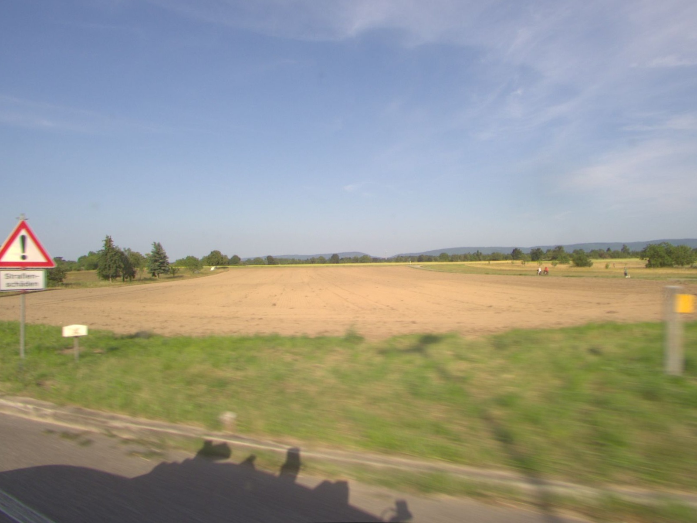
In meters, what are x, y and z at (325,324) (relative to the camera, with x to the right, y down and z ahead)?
(-0.73, 1.95, 13.74)

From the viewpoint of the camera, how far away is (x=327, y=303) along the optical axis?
24.3 metres

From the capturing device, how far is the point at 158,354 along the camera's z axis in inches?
271

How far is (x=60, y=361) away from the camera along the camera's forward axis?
6.32m

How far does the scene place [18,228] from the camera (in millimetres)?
6859

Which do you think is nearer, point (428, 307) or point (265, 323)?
point (265, 323)

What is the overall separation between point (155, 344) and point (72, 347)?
1372mm

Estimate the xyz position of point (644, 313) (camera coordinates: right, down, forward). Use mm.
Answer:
(11693, 1961, 16544)

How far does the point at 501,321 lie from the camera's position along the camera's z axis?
1397cm

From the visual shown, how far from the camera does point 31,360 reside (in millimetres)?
6545

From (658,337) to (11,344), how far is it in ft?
39.2

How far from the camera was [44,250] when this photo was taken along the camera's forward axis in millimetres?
7089

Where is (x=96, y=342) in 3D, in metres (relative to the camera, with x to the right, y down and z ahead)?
(-4.89, 1.52, 8.39)

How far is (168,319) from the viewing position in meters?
17.0

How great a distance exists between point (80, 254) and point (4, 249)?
98 centimetres

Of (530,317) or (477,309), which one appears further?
(477,309)

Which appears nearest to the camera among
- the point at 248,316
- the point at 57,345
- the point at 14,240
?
the point at 14,240

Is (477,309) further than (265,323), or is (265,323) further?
(477,309)

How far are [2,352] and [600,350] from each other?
963 centimetres

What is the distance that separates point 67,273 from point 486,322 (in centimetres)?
7126

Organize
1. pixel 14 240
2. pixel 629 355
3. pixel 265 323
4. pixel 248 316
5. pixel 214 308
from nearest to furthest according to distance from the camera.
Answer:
1. pixel 629 355
2. pixel 14 240
3. pixel 265 323
4. pixel 248 316
5. pixel 214 308

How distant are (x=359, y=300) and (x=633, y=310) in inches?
586

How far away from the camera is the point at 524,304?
22013 millimetres
